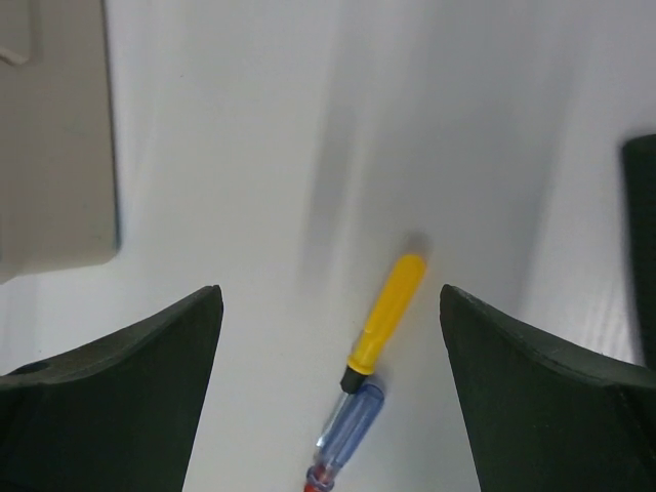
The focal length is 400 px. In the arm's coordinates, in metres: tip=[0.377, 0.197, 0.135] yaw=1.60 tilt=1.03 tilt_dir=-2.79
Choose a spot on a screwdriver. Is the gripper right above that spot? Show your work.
Screwdriver: at (374, 328)
Where the gripper would land: (412, 285)
Gap right in the image ≈ -0.024 m
Gap up in the image ≈ -0.026 m
Image right, in the arm's axes = (cos(yaw), sin(yaw)) = (cos(1.60), sin(1.60)) = (-0.029, 1.000)
Image up, in the arm's axes = (-sin(yaw), cos(yaw)) = (-1.000, -0.029)
Move = gap right × image right + gap up × image up = -0.024 × (-0.029, 1.000) + (-0.026) × (-1.000, -0.029) = (0.027, -0.023) m
Target = tip + move = (0.377, 0.197) + (0.027, -0.023) = (0.404, 0.174) m
Distance to move = √(0.027² + (-0.023)²) = 0.035 m
Lined up (within 0.02 m)? 0.035 ≥ 0.02, so no
